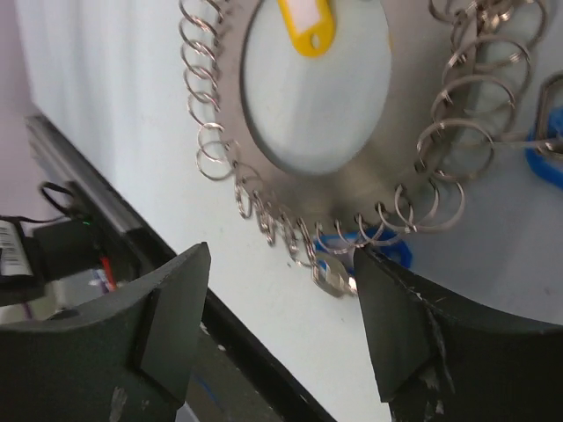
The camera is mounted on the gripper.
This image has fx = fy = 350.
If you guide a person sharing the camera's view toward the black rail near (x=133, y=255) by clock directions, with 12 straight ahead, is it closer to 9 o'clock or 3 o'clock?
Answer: 9 o'clock.
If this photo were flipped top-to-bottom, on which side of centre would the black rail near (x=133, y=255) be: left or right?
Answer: Left.
